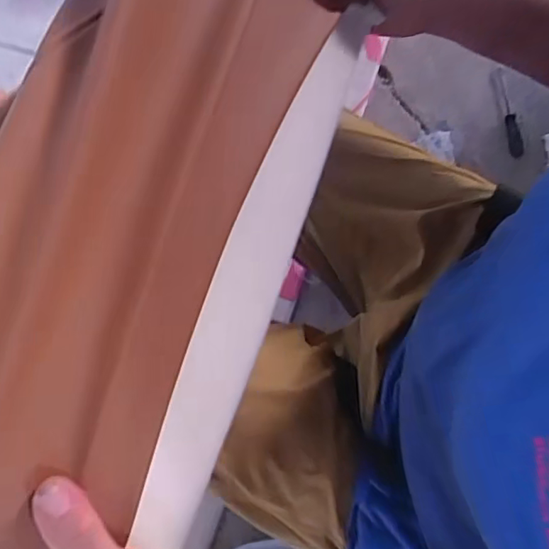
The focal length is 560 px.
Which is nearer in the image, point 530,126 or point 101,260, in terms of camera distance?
point 101,260

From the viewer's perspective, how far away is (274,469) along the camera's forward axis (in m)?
0.441

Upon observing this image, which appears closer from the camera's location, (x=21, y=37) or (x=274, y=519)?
(x=274, y=519)

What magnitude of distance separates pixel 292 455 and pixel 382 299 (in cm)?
16.3

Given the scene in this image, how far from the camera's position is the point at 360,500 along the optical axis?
44.1 cm

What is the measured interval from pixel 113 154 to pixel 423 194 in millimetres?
322

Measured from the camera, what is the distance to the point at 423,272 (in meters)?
0.496

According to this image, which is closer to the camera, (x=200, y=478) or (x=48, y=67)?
(x=48, y=67)

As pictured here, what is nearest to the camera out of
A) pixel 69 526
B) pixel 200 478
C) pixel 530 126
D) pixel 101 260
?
pixel 69 526

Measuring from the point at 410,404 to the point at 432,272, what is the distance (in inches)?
5.64

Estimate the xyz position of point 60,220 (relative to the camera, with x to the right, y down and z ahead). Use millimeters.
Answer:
(-102, -26, 267)

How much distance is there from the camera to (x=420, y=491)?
381 mm

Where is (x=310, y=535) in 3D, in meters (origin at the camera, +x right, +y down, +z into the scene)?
(0.030, 0.215, 0.461)

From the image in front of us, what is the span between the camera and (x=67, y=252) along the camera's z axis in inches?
10.72

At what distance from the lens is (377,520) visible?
435 mm

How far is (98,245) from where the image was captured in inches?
11.00

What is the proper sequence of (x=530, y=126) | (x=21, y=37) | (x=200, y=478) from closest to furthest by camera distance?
1. (x=200, y=478)
2. (x=530, y=126)
3. (x=21, y=37)

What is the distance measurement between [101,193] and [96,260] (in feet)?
0.112

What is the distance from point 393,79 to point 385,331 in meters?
0.605

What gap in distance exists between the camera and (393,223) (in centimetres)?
51.0

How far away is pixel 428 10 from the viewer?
0.438m

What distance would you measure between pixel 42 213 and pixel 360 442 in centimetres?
31.4

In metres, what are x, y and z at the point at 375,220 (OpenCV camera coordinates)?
(0.093, -0.050, 0.516)
